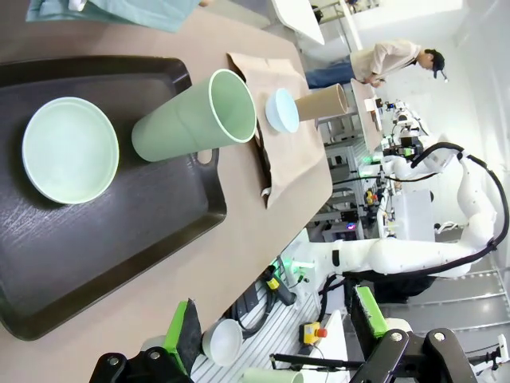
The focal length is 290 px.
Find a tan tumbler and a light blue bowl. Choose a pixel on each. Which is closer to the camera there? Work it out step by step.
Tan tumbler: at (328, 101), depth ≈ 78.7 cm
Light blue bowl: at (282, 115), depth ≈ 67.0 cm
Depths: 67.0 < 78.7
Answer: light blue bowl
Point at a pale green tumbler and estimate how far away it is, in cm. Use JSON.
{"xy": [213, 115], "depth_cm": 28.3}
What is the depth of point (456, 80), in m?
3.448
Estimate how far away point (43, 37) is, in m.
0.260
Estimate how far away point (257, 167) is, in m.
0.658
